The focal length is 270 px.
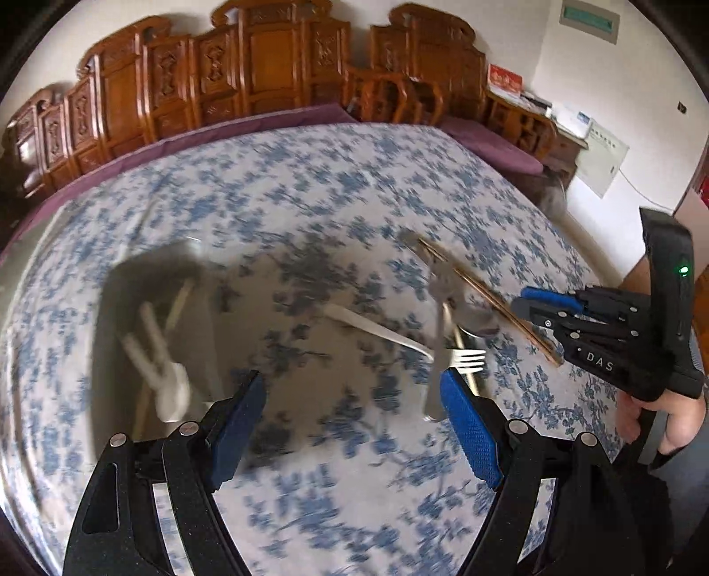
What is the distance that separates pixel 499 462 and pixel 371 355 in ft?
0.545

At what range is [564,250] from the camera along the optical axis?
1.178ft

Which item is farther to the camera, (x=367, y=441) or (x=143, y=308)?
(x=143, y=308)

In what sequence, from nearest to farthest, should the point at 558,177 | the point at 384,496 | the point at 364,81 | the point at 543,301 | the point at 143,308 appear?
1. the point at 384,496
2. the point at 543,301
3. the point at 143,308
4. the point at 364,81
5. the point at 558,177

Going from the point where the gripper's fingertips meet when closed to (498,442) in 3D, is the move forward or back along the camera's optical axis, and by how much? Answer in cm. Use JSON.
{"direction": "back", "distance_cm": 6.2}

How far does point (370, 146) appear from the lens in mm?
478

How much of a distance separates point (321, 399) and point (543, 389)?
21.6cm

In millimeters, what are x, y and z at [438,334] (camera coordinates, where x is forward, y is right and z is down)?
(244, 78, 30)

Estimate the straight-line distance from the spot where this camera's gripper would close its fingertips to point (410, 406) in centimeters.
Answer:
9.8

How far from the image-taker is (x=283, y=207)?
0.335 m

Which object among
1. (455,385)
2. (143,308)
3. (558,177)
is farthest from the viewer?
(558,177)

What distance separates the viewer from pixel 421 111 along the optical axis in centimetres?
74.2

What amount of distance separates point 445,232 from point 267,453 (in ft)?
1.041

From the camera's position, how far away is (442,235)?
32.9cm

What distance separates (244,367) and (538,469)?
0.695 feet

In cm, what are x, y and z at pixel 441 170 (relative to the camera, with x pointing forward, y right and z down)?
(44.8, 16.2, -24.3)

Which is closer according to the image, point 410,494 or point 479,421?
point 479,421

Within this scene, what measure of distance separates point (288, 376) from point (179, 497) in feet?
0.544

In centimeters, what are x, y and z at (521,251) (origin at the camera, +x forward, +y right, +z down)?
(33.4, 24.0, -7.2)

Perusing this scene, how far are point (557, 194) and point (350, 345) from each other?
1775mm

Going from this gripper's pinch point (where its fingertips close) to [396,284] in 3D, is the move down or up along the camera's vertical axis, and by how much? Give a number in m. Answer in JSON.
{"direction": "up", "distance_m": 0.052}

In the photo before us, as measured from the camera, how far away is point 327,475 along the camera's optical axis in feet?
0.546

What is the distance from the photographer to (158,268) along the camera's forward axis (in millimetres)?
222

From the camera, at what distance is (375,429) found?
190 millimetres

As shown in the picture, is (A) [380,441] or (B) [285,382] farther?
(B) [285,382]

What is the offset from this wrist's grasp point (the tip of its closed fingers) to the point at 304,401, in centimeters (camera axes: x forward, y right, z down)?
(6.8, -3.8, 4.3)

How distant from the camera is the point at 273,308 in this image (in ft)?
0.806
